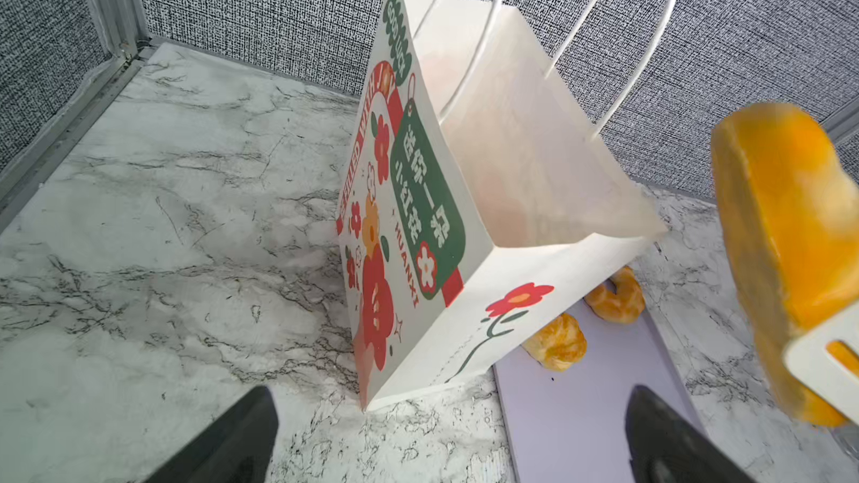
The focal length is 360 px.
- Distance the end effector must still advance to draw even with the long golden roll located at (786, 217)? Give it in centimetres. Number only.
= 3.8
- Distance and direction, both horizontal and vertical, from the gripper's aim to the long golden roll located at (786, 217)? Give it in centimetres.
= 11.0 to the right / 3.1 up
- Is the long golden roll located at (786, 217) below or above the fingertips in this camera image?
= above
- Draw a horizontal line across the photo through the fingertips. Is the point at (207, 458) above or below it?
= below
